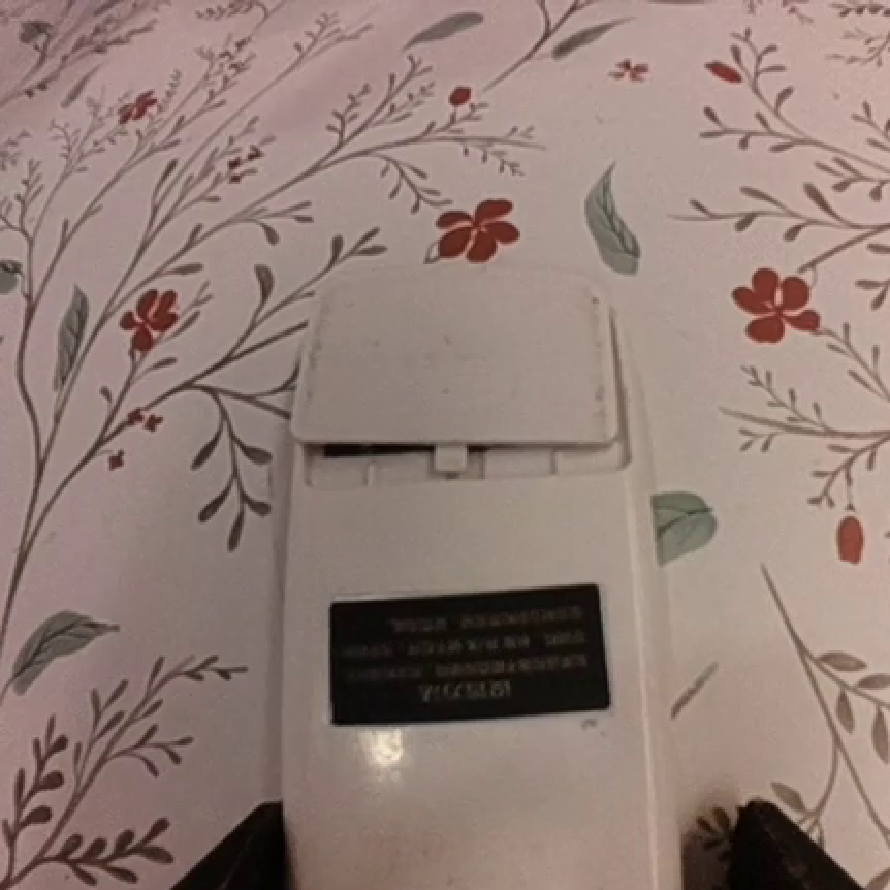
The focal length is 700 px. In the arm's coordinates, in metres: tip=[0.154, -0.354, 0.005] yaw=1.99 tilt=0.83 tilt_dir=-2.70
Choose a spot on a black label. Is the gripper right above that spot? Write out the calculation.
Black label: pixel (490, 655)
Where the gripper would land: (517, 842)
Gap right in the image ≈ -0.003 m
Gap up in the image ≈ 0.027 m
Image right, in the arm's axes = (cos(yaw), sin(yaw)) = (cos(1.99), sin(1.99)) = (-0.407, 0.913)
Image up, in the arm's axes = (-sin(yaw), cos(yaw)) = (-0.913, -0.407)
Move = gap right × image right + gap up × image up = -0.003 × (-0.407, 0.913) + 0.027 × (-0.913, -0.407) = (-0.023, -0.014) m
Goal = tip + move = (0.154, -0.354) + (-0.023, -0.014) = (0.131, -0.368) m
Length of the move = √((-0.023)² + (-0.014)²) = 0.027 m
Lined up (within 0.02 m)? 0.027 ≥ 0.02, so no
